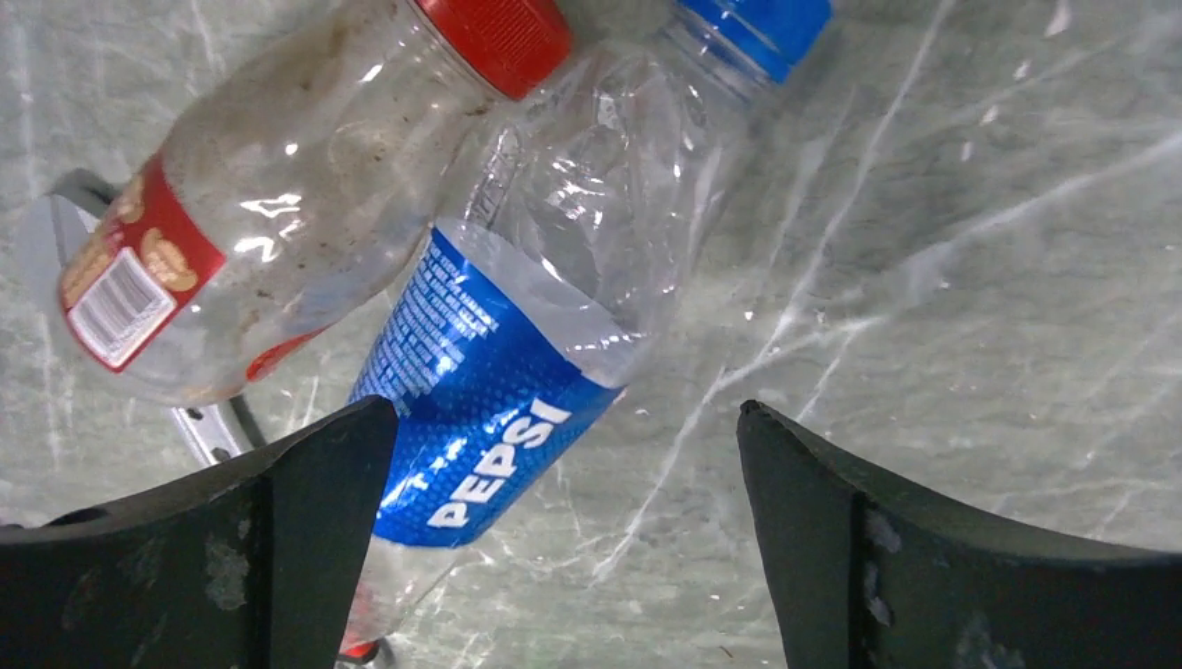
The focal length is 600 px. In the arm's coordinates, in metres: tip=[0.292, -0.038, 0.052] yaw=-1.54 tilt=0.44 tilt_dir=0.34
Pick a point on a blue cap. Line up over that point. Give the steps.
Blue cap: at (774, 28)
Going straight down, the gripper lands at: (564, 408)
Gap right in the picture ~ 0.040 m
Gap up in the picture ~ 0.084 m
Picture right, in the arm's axes = (cos(yaw), sin(yaw)) = (cos(-1.54), sin(-1.54)) = (0.031, -1.000)
Picture up, in the arm's axes = (-sin(yaw), cos(yaw)) = (1.000, 0.031)
Move = gap right * picture right + gap up * picture up = 0.040 * (0.031, -1.000) + 0.084 * (1.000, 0.031) = (0.085, -0.037) m
New position = tip + move = (0.292, -0.038) + (0.085, -0.037) = (0.377, -0.075) m
Length of the move = sqrt(0.085**2 + (-0.037)**2) = 0.093 m
Lined up before moving (within 0.02 m)? 0.093 >= 0.02, so no
